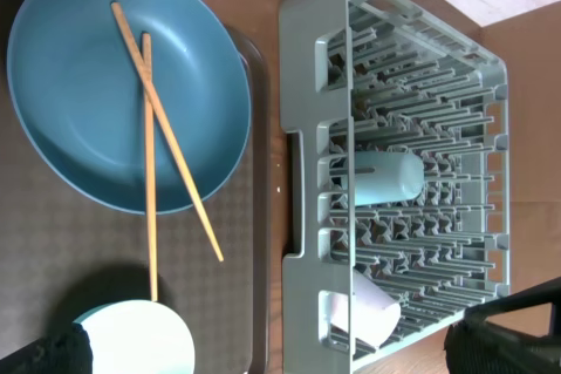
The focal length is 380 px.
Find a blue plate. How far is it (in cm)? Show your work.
Position in the image: (74, 83)
Edges: (14, 104), (250, 104)
Apparent size = 250 - 14 = 236 px
True size: about 19.7 cm
Distance = focal length * true size / apparent size = 380 * 19.7 / 236 = 31.7 cm
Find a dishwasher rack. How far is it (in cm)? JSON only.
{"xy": [395, 87], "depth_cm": 57.4}
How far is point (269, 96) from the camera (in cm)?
45.4
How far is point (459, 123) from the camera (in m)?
0.700
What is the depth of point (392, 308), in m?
0.439
